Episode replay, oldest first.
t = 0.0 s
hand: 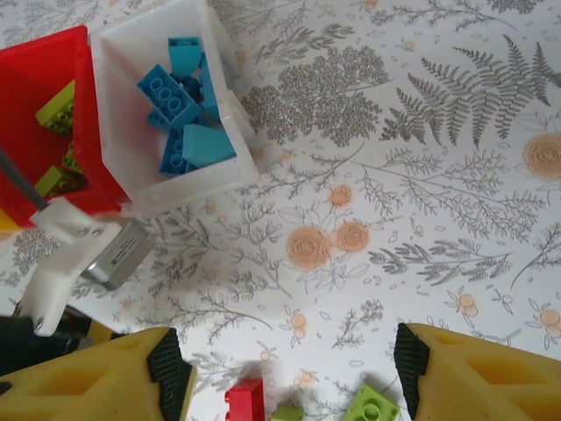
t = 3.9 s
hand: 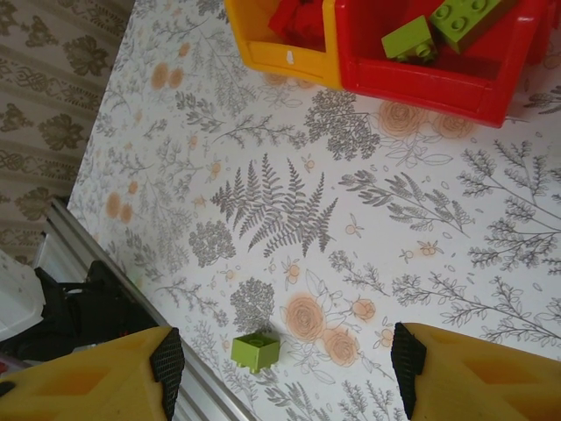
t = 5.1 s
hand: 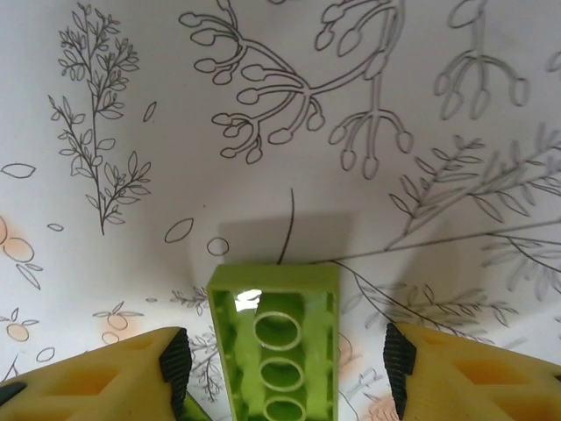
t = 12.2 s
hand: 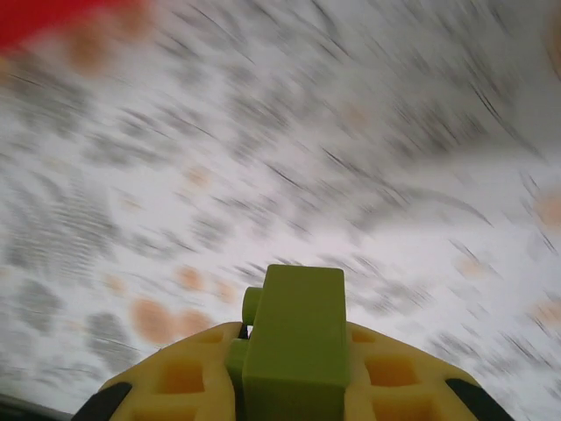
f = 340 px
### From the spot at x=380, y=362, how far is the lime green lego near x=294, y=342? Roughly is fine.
2 cm

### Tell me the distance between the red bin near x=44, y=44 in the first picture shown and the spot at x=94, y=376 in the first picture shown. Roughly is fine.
39 cm

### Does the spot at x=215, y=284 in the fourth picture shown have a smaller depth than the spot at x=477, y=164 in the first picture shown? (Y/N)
Y

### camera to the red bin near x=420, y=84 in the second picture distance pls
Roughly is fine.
23 cm

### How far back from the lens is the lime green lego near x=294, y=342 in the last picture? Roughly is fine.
7 cm

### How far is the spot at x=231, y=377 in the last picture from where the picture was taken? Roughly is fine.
7 cm

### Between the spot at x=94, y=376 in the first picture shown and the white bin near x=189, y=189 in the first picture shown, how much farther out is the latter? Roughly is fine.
24 cm

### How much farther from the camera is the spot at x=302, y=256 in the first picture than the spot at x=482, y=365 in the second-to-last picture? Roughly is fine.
24 cm

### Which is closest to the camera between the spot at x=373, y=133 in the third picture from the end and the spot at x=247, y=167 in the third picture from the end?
the spot at x=373, y=133 in the third picture from the end

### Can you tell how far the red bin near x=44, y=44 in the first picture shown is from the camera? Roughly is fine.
34 cm

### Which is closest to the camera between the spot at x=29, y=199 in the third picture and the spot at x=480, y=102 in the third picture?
the spot at x=480, y=102 in the third picture

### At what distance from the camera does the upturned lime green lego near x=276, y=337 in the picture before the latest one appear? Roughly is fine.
9 cm

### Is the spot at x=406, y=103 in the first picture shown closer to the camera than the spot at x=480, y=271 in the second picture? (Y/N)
N

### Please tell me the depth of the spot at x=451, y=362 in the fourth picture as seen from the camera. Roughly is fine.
17 cm

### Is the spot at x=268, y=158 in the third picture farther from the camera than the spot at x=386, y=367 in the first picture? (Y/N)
N

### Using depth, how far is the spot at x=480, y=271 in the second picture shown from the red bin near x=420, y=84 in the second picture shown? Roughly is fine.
13 cm

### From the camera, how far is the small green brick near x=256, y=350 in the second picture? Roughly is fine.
29 cm

